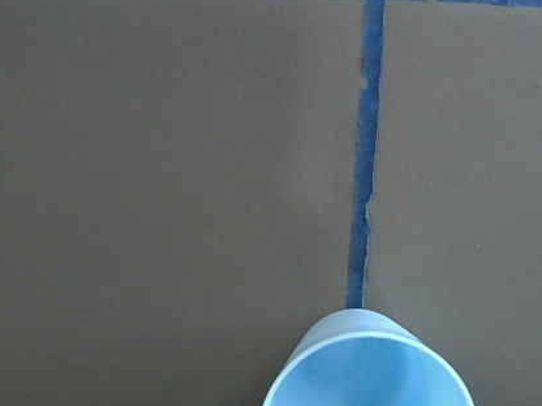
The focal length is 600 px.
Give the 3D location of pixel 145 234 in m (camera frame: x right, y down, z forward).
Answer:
(-0.059, 0.015, 0.291)

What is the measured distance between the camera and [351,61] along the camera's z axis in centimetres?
27.9

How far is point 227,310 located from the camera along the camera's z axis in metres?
0.290

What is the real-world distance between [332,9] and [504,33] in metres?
0.081

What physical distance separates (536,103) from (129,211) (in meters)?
0.197

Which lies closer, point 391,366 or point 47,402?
point 391,366

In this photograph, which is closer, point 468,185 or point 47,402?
point 468,185

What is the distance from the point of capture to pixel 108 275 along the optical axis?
29.3cm

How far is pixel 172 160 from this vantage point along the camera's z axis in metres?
0.288

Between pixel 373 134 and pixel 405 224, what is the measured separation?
0.148ft

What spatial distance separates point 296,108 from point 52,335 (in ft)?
0.518

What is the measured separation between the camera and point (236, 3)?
282mm

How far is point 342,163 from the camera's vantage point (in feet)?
0.923

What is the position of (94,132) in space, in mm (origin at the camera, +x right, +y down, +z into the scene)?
(-82, -33, 290)

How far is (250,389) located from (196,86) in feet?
0.480

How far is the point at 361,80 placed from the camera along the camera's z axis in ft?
0.914

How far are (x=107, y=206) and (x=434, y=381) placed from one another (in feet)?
0.551

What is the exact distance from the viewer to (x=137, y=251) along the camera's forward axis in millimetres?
292

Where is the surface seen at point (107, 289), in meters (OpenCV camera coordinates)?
(-0.077, 0.041, 0.294)

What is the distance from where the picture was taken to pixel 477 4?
0.893ft
